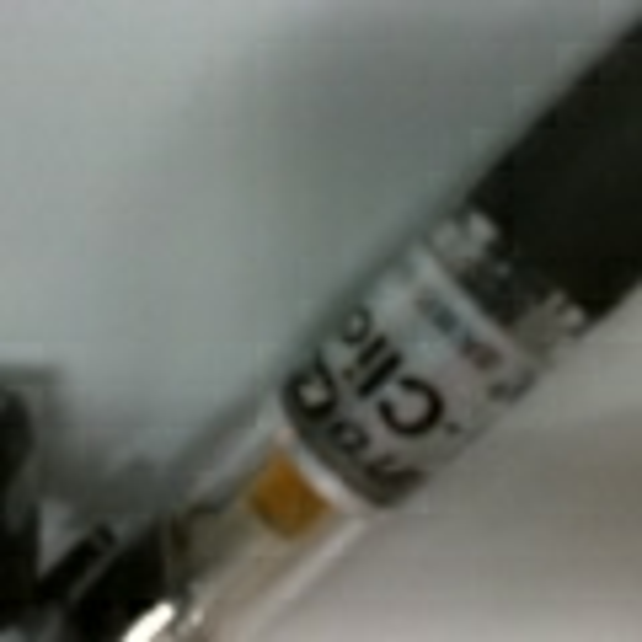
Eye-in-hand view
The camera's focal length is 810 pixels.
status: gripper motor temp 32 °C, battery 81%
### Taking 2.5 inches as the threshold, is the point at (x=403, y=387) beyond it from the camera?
No

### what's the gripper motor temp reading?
The gripper motor temp is 32 °C.

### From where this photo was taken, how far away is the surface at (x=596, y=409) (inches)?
2.4

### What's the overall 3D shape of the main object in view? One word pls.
Cylinder

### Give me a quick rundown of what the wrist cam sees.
A blurry close-up of a cylindrical object lying diagonally, with a black section at the upper right, a pale printed label in the middle and a clear-looking section with an orange-brown patch toward the lower left. The background is plain grey, and there are dark, out-of-focus shapes at the lower left.

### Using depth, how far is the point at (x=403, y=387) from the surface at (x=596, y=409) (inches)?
0.8

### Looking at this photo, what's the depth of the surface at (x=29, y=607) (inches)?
2.4

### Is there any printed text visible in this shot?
Yes, there's dark lettering printed on a pale band.

